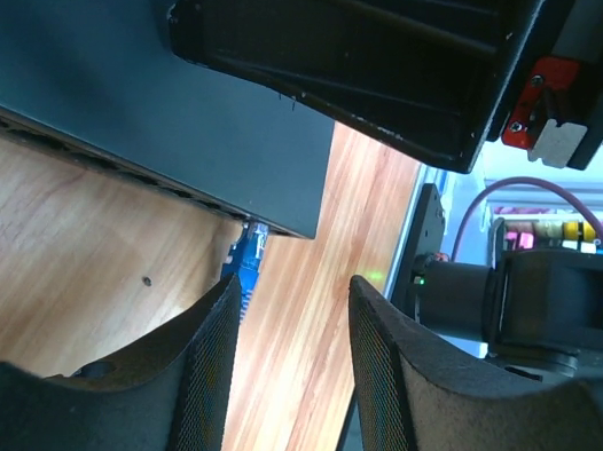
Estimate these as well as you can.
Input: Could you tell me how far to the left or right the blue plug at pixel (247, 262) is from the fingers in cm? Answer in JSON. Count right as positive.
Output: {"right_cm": -1.8}
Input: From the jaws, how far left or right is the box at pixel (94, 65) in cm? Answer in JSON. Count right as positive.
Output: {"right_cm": -4.5}
